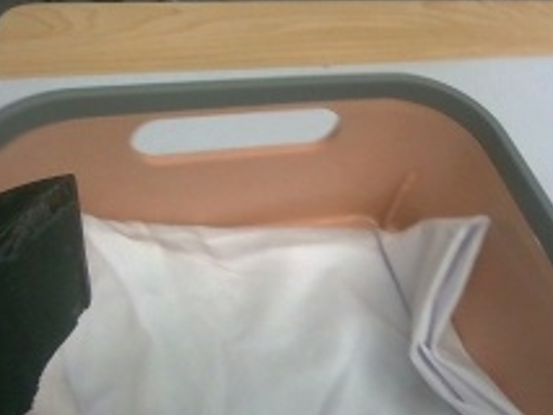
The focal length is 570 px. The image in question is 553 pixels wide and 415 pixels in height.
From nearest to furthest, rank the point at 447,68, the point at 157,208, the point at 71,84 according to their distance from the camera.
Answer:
the point at 157,208 → the point at 71,84 → the point at 447,68

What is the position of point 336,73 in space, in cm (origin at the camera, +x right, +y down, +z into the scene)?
(2.4, -5.3, 22.1)

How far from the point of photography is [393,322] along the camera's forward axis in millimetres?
243

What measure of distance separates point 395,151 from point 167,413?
0.142m

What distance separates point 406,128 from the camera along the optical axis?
24.0cm

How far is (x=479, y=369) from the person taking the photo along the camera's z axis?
9.31 inches

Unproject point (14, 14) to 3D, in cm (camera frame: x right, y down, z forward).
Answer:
(-17.4, -12.9, 38.0)

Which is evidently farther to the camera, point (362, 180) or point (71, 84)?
point (71, 84)

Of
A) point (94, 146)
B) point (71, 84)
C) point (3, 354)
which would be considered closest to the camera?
point (3, 354)

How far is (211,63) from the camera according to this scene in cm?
37.7

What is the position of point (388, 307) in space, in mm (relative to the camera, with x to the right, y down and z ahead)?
(49, 44, 248)

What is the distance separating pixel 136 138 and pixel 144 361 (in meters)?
0.084

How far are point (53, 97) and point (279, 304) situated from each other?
0.120 meters

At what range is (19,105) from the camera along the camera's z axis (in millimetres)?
190

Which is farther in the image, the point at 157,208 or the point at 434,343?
the point at 157,208

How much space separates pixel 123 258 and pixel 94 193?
28 mm

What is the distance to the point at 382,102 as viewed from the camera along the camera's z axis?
230mm

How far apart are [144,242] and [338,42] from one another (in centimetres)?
23.9

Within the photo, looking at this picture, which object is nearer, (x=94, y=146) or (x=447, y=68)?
(x=94, y=146)

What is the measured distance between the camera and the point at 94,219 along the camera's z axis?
0.762 ft

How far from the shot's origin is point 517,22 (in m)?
0.457

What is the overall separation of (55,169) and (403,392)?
0.522 feet

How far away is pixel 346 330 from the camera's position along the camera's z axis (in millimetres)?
236
